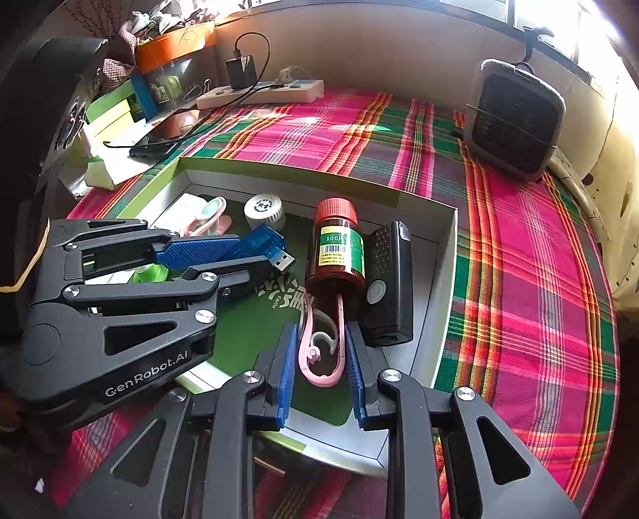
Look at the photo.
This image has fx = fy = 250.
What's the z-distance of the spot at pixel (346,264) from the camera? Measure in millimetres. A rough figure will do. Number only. 119
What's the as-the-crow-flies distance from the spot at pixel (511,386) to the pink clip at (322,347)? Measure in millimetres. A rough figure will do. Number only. 121
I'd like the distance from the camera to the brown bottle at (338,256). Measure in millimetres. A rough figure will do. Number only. 121
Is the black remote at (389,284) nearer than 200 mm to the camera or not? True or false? true
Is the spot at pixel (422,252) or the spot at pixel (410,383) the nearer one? spot at pixel (410,383)
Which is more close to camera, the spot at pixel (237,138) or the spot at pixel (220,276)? spot at pixel (220,276)
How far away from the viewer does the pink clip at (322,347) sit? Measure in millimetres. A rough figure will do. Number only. 117
